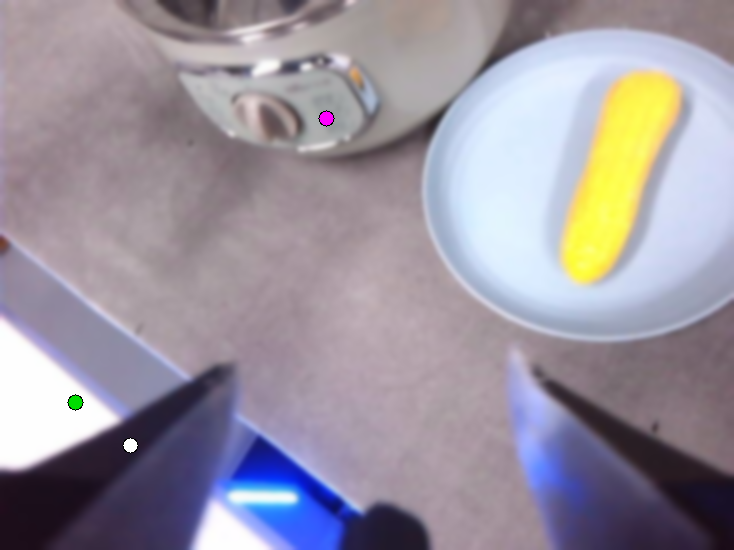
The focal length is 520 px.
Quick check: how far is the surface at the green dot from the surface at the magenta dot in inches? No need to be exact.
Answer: 12
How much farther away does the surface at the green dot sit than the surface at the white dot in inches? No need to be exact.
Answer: 13
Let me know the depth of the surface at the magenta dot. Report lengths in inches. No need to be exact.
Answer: 12
